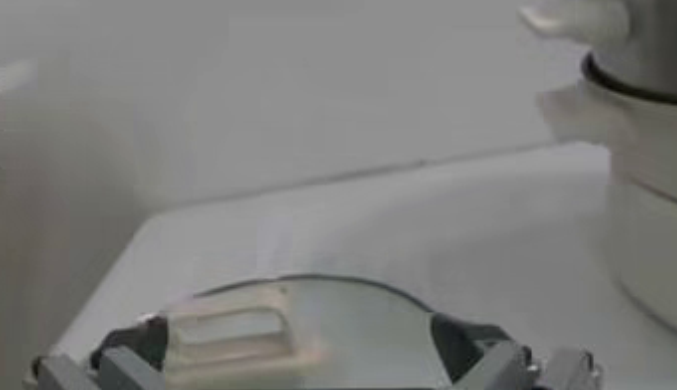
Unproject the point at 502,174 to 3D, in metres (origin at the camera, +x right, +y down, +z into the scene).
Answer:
(0.164, -0.022, 0.686)

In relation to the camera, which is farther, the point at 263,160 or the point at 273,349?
the point at 263,160

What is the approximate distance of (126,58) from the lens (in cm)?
71.5

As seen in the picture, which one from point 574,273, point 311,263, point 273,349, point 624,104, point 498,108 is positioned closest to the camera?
point 624,104

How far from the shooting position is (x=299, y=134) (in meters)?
0.743

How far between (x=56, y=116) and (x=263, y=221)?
289 millimetres

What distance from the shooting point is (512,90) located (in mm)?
719

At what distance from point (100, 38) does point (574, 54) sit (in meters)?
0.512

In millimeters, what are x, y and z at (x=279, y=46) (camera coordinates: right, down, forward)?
(-65, -162, 708)

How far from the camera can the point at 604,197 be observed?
1.957 ft

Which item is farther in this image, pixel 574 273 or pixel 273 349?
pixel 574 273

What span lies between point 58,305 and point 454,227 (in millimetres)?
542

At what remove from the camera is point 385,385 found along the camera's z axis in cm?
41.0

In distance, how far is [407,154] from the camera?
0.747 metres

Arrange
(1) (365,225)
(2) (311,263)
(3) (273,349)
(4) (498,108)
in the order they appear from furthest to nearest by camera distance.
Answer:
(4) (498,108), (1) (365,225), (2) (311,263), (3) (273,349)

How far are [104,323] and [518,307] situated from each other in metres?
0.327

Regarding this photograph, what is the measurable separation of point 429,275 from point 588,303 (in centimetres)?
11.7

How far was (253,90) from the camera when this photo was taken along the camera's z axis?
0.726 m

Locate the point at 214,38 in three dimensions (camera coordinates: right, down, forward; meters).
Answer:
(-0.138, -0.172, 0.706)

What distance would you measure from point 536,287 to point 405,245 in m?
0.127

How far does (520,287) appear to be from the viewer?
1.598ft

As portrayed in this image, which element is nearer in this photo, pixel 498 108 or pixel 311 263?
pixel 311 263

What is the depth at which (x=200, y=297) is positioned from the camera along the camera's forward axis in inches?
21.58
